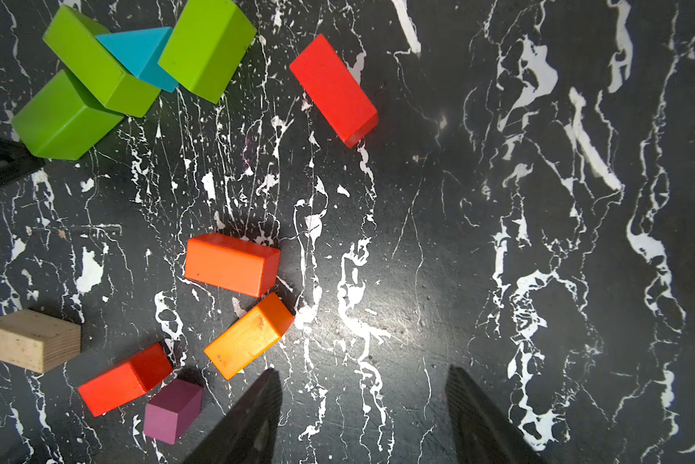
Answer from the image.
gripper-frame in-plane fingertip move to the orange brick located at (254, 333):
left: 8.6 cm, then down: 6.5 cm
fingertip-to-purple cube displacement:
left: 16.3 cm, then down: 13.4 cm, then forward: 7.1 cm
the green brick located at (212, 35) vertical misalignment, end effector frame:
up: 11.8 cm
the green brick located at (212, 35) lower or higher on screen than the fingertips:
higher
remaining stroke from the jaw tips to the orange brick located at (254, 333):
8.2 cm
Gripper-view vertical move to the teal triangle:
up
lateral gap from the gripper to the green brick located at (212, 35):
left: 10.3 cm
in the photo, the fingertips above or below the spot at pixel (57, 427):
above
